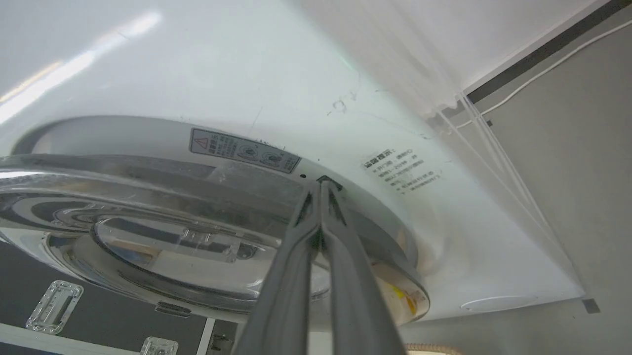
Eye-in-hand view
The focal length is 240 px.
[request] Tell me the distance between the camera and the point at column 532, row 301. Reply in plain English.
[reply] The z-distance from the camera to the point at column 532, row 301 is 13.5 inches.
[request] Which is closer to where the photo was taken from, the point at column 561, row 56 or the point at column 514, row 242? Reply in plain English.
[reply] Of the point at column 514, row 242 and the point at column 561, row 56, the one nearer the lens is the point at column 514, row 242.
[request] Which is at a greater distance from the camera, the point at column 470, row 192 or the point at column 144, row 30? Reply in plain English.
[reply] Between the point at column 470, row 192 and the point at column 144, row 30, the more distant from the lens is the point at column 470, row 192.
[request] How far are the point at column 470, row 192 and the point at column 144, row 30 from each other? Reply in plain English.
[reply] The point at column 470, row 192 and the point at column 144, row 30 sit about 7.5 inches from each other.
[request] The point at column 456, row 17 is how far from the camera? Reply in plain English.
[reply] From the lens, the point at column 456, row 17 is about 20.9 inches away.
[request] How distant is the point at column 532, row 301 from the point at column 456, row 17? Reply in plain English.
[reply] In the real scene, the point at column 456, row 17 and the point at column 532, row 301 are separated by 22.6 inches, point to point.
[request] What is the depth value of the point at column 557, row 176? Reply in plain English.
[reply] From the viewpoint of this photo, the point at column 557, row 176 is 18.1 inches away.
